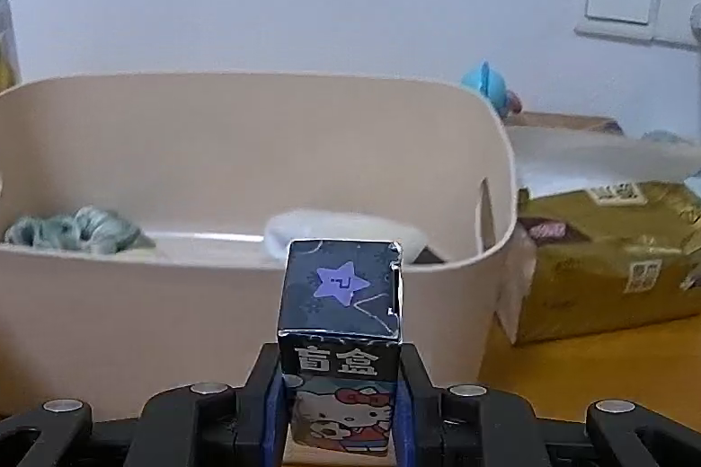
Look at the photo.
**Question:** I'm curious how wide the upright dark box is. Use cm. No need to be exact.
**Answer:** 2

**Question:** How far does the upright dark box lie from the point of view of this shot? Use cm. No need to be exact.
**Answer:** 11

